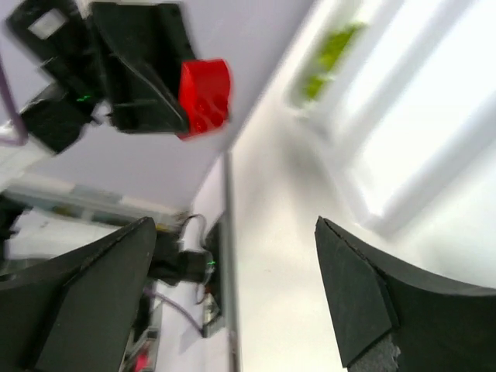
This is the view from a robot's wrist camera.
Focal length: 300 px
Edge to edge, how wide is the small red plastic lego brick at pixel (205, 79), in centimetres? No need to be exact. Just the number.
4

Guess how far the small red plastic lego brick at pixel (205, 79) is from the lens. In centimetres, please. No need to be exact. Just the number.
22

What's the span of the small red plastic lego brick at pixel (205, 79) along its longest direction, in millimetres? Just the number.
52

